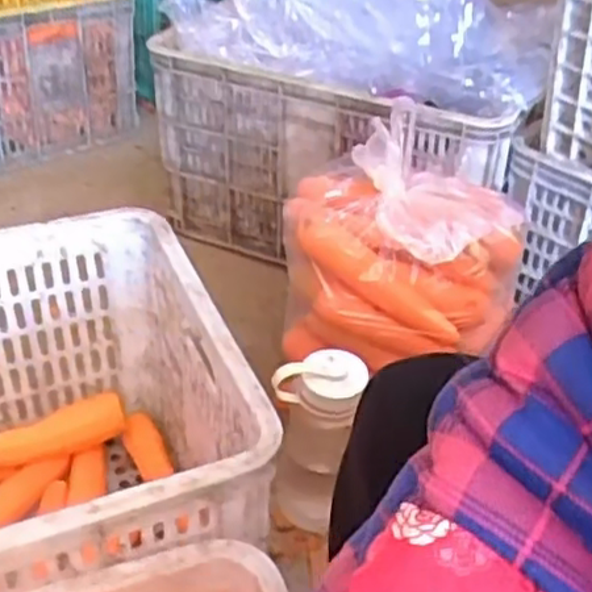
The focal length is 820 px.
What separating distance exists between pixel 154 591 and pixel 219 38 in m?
0.782

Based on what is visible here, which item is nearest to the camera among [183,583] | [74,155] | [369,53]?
[183,583]

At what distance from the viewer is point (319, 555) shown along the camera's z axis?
84.6cm

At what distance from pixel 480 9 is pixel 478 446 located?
0.876 meters

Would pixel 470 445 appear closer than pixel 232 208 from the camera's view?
Yes

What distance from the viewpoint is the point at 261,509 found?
24.42 inches

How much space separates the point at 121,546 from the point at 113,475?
334 millimetres

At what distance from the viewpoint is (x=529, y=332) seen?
0.873 feet

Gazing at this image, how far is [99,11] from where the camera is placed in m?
1.362

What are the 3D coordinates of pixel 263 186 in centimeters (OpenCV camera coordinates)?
(-4.7, -16.0, 118.9)

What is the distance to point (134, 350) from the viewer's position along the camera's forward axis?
2.915ft

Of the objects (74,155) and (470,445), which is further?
(74,155)

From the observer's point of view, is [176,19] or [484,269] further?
[176,19]

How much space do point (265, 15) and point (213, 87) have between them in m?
0.125

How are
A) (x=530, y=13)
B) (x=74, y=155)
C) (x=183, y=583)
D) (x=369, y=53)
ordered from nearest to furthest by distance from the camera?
(x=183, y=583), (x=369, y=53), (x=74, y=155), (x=530, y=13)

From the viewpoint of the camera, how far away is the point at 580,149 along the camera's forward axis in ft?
3.223

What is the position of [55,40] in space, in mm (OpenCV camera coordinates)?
(-393, -419, 1346)

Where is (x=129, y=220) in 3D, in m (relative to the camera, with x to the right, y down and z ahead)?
(-0.160, -0.073, 0.794)

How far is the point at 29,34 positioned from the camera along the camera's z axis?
4.312 feet

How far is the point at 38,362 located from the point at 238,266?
0.469 meters

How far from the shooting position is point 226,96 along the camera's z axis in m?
1.120

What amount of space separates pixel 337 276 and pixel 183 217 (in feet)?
1.634

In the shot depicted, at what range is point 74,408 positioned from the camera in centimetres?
86.0
